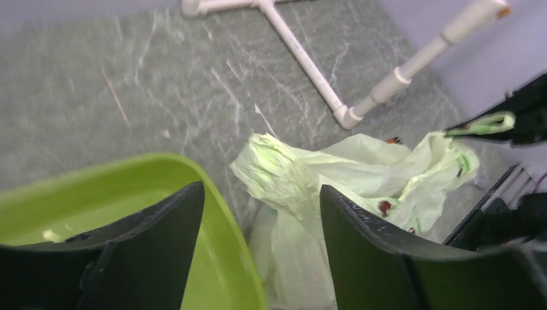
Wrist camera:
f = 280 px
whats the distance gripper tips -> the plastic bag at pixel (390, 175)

20.5 centimetres

